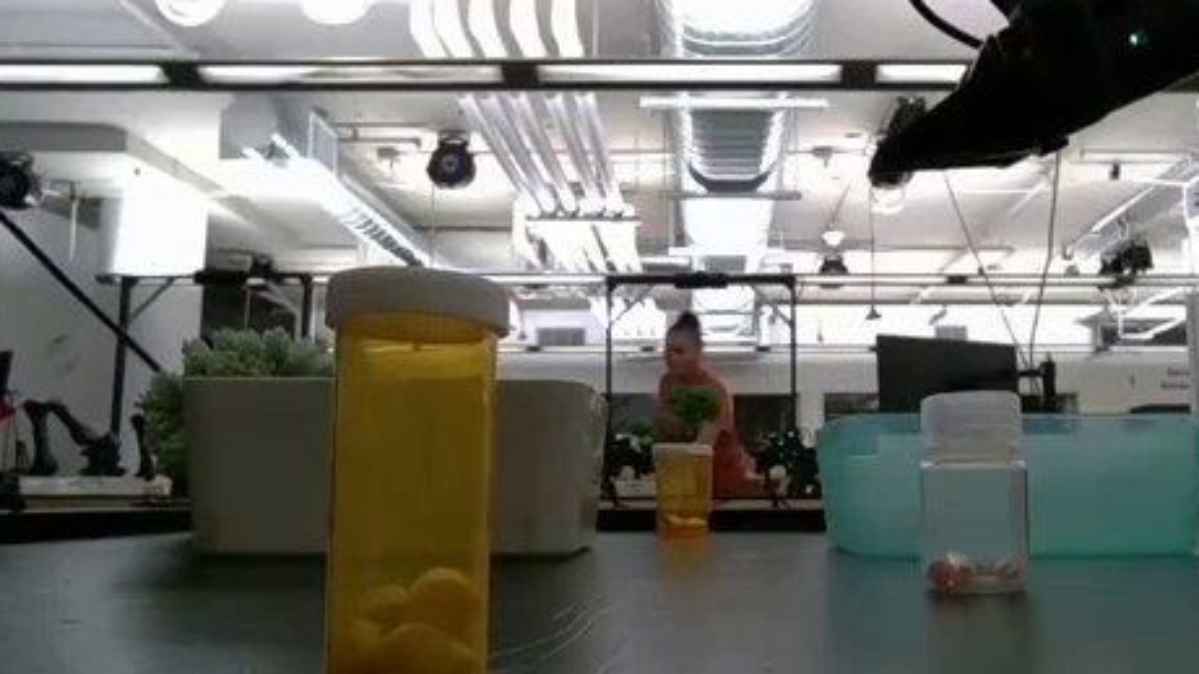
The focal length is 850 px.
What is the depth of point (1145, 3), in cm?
42.3
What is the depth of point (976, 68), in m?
0.424
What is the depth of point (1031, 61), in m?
0.407
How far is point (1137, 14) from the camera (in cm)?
42.3
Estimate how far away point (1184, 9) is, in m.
0.419
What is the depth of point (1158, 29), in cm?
42.2
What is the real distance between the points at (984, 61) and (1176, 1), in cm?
9.9
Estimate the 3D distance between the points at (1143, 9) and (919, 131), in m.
0.121
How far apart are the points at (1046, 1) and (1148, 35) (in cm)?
9.2
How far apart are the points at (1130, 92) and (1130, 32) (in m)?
0.030
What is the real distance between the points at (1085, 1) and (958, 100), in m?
0.079
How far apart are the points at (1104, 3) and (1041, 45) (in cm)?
9.5
